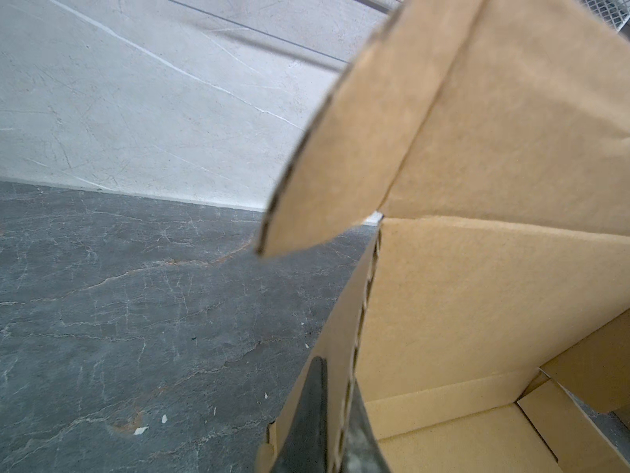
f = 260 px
What distance separates the cardboard near 336,393 from the camera?
Answer: 71 mm.
Checking: how far is the spot at 105,38 from my camera right now?
Answer: 301 mm.
How far back from the lens is the spot at 490,172?
Answer: 65 mm.
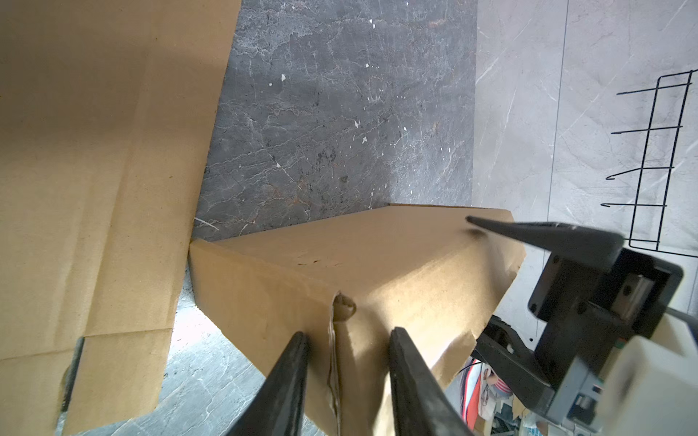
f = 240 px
What distance separates the spot at 175,79 from the camera?
Answer: 170 mm.
Checking: how far is the spot at 181,324 from my camera right now?
Answer: 188 mm.
How far back from the lens is the spot at 263,343?
Answer: 123 mm.
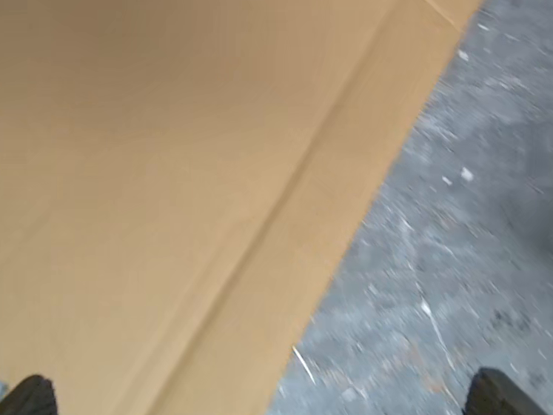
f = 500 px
What distance separates the blanks near 15,49 from the camera?
Answer: 201 mm.
Checking: how far is the spot at 263,261 from my camera right now?
Answer: 246 mm.
How far back from the lens is the spot at 368,121?
Answer: 271 mm.
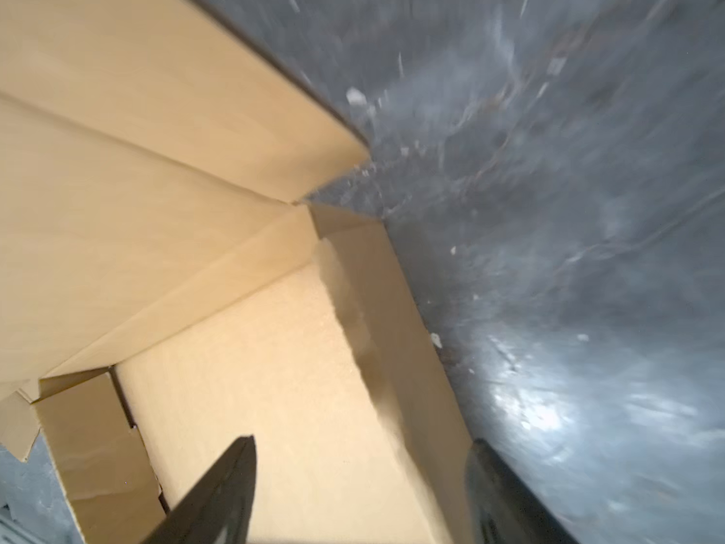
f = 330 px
What distance separates the side wall near 400,358 from the camera?
Answer: 115 mm.
Checking: how far is the spot at 306,477 from my camera right now?
Answer: 195 mm.
How far back from the lens is the spot at 714,451?
Answer: 110 mm.
